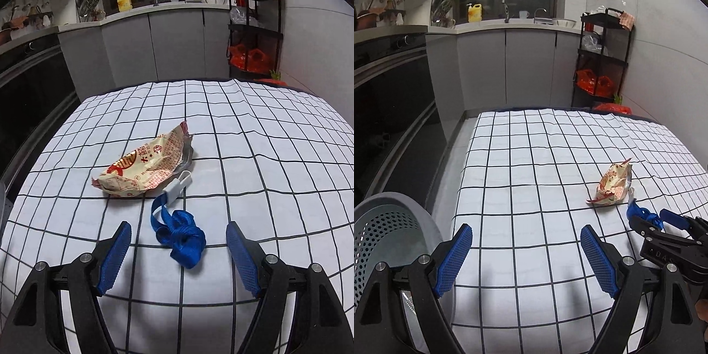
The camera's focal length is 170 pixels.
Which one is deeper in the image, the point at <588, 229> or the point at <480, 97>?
Comparing how far the point at <480, 97> and the point at <588, 229> are from the camera, the farther is the point at <480, 97>.
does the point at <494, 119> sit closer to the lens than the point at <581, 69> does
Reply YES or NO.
YES
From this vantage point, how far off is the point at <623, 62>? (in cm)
Measured from the camera, the point at <623, 62> is 70.6 centimeters away.
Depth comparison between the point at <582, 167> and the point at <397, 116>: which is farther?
Of the point at <582, 167> and the point at <397, 116>, the one farther from the camera is the point at <397, 116>.
